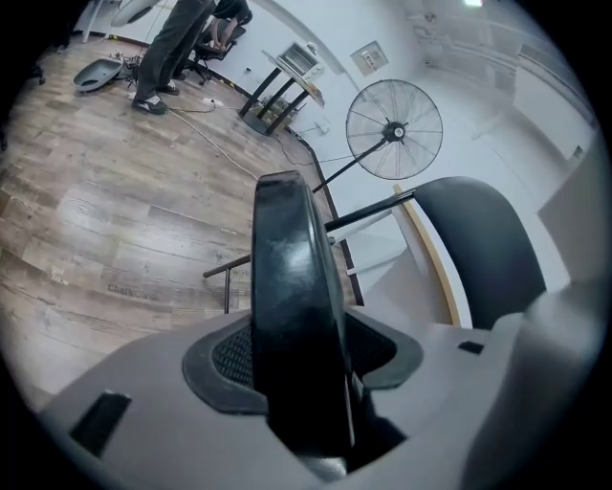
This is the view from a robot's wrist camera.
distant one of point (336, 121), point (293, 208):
Point (336, 121)
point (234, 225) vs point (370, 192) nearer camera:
Point (234, 225)
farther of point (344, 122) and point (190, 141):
Point (344, 122)
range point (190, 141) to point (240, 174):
0.439m
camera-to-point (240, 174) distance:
0.969m
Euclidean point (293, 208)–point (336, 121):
3.207m
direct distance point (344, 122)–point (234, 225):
2.898m
